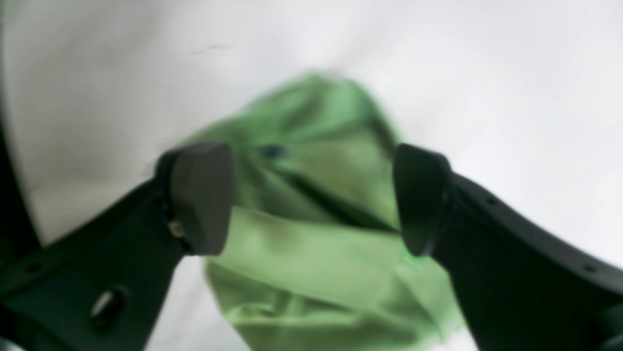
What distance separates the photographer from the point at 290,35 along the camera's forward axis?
0.247 metres

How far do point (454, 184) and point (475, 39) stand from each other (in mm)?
266

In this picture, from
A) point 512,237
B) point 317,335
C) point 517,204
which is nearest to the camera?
point 512,237

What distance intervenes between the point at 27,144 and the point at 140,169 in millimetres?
96

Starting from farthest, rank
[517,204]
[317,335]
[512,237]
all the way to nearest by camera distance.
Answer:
[517,204], [317,335], [512,237]

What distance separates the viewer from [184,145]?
0.224 metres

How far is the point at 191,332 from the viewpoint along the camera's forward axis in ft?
0.660

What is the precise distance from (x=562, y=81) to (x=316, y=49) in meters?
0.255

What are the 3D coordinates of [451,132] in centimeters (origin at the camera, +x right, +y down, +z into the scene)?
(13.0, -4.0, 24.8)

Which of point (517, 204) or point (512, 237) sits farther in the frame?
point (517, 204)

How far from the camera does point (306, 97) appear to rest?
0.238m

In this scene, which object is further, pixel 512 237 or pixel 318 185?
pixel 318 185

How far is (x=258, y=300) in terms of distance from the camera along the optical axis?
0.570 feet

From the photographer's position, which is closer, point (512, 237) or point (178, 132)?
point (512, 237)

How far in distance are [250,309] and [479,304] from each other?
0.489ft

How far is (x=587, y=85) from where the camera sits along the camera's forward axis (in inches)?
10.69

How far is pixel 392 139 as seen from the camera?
241 mm

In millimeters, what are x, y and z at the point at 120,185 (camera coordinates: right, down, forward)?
(-154, 8, 214)

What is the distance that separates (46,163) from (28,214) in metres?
0.042

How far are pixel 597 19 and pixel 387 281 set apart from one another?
0.378m

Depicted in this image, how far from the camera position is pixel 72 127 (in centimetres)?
21.9

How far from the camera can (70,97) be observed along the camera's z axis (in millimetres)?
222

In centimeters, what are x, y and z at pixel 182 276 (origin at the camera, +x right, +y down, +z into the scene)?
(-10.1, 7.8, 20.8)
